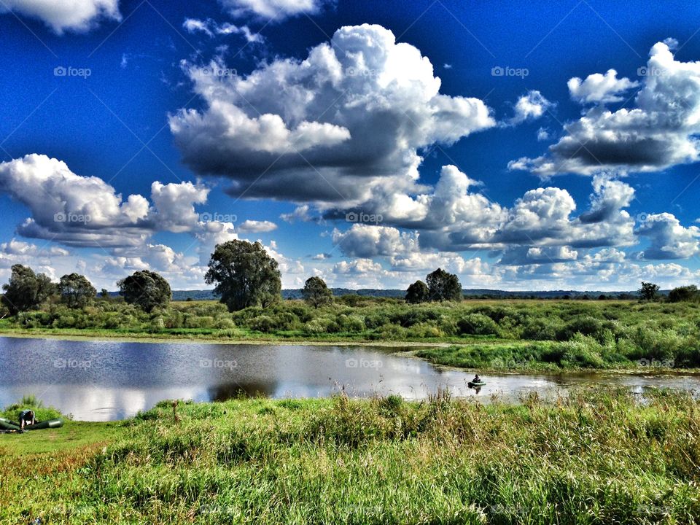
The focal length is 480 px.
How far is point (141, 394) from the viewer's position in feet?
72.3

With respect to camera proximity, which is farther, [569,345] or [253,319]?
[253,319]

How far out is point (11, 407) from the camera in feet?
55.0

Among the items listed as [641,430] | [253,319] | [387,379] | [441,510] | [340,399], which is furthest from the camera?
[253,319]

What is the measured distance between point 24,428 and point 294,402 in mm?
8764

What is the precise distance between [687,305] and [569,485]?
5825 cm

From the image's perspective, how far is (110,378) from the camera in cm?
2605

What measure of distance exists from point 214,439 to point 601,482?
23.5 ft

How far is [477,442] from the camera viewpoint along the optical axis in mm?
9359

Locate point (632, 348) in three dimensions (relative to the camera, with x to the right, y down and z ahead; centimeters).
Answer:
(1910, 584, 3238)

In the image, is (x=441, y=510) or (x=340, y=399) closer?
(x=441, y=510)

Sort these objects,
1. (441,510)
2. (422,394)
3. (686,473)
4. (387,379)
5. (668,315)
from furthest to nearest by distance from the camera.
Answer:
(668,315), (387,379), (422,394), (686,473), (441,510)

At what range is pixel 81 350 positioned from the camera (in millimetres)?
40500

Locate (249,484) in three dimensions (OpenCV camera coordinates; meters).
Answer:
(-1.53, 3.39, 7.32)

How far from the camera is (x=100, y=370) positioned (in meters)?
29.1

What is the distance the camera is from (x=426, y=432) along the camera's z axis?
10977 millimetres

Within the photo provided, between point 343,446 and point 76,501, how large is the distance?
5264 mm

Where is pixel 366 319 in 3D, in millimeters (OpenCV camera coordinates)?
(2018, 7040, 58906)

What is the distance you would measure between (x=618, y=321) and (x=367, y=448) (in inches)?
1384

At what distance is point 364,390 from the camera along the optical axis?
22312 mm

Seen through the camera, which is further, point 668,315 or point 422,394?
point 668,315

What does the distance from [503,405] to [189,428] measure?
1037 cm

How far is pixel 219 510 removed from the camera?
6.36 meters
